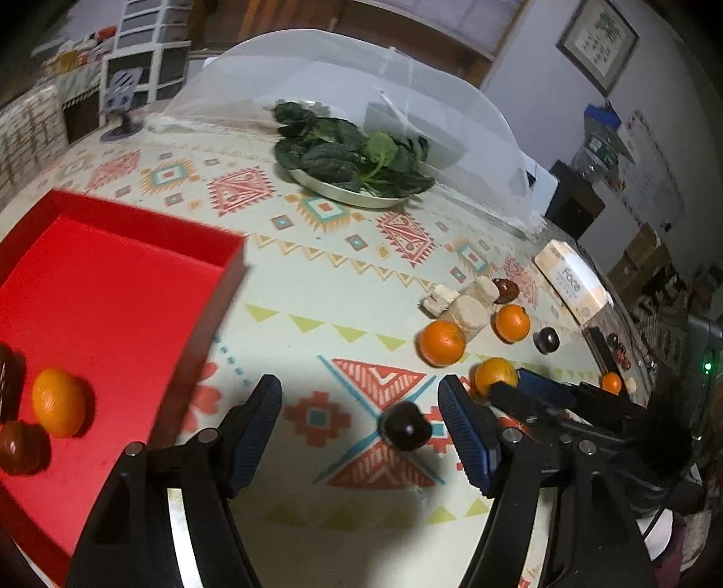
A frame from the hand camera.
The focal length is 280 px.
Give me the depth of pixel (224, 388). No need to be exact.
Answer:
13 cm
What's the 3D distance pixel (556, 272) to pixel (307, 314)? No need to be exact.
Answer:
39 cm
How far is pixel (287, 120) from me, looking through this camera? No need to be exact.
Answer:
27 cm
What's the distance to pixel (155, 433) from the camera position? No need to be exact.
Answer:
8 cm
